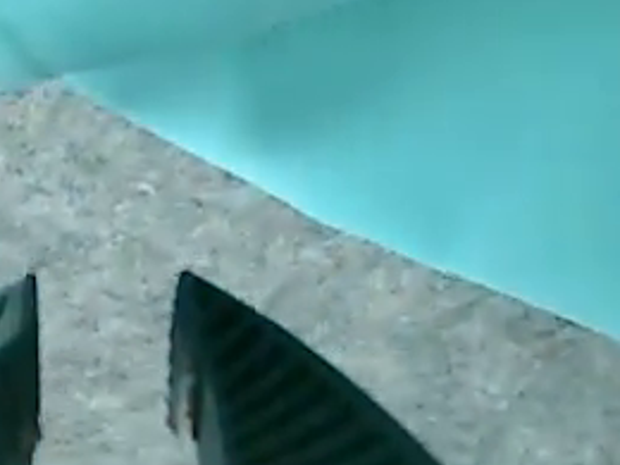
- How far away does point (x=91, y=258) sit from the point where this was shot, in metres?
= 0.174
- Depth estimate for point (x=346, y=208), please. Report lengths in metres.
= 0.179
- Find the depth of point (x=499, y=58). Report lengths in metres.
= 0.168
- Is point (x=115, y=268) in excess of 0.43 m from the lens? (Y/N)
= N
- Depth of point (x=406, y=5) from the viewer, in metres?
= 0.159
